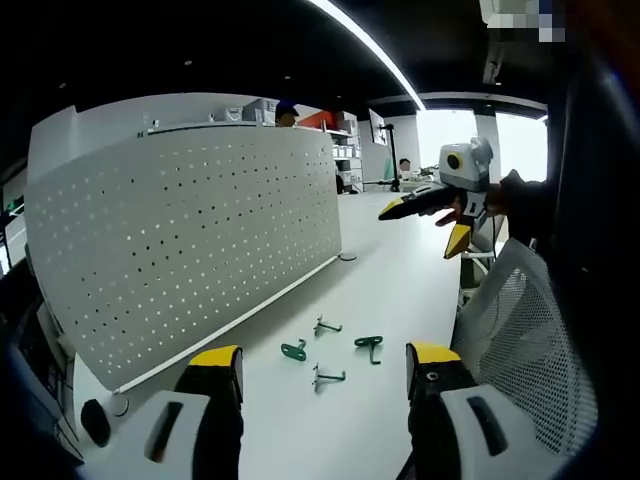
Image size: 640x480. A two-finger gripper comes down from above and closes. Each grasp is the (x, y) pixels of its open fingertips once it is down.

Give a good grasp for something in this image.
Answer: [[282, 366], [306, 344]]

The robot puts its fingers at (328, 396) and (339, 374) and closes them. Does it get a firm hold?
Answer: No

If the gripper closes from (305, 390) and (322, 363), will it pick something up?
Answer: Yes

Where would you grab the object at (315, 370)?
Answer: [[307, 398], [327, 358]]

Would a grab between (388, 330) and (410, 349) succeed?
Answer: No

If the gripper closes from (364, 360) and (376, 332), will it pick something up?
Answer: Yes

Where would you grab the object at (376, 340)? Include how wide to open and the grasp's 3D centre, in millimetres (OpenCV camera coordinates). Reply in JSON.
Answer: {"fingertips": [[361, 335], [380, 356]], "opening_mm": 56, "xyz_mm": [75, 152, 301]}

